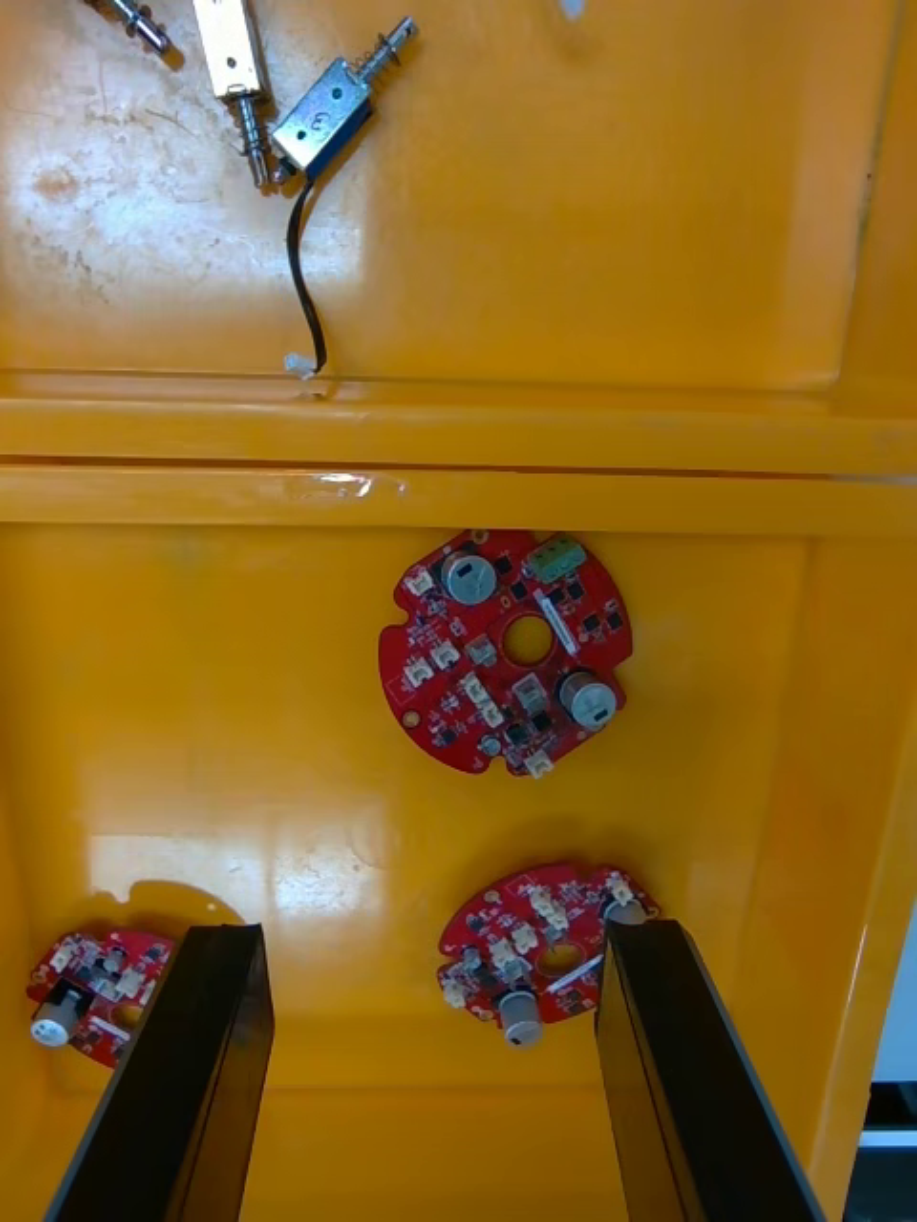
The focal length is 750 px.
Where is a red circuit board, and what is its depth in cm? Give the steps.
Position in the image: (425, 673)
Endpoints: (381, 645), (623, 659)
Apparent size = sqrt((623 - 381)**2 + (659 - 645)**2) = 242 px
Actual size ~ 8.8 cm
Depth = focal length * actual size / apparent size = 750 * 8.8 / 242 = 27.3 cm
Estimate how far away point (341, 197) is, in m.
0.232
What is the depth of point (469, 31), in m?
0.220
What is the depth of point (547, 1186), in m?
0.307
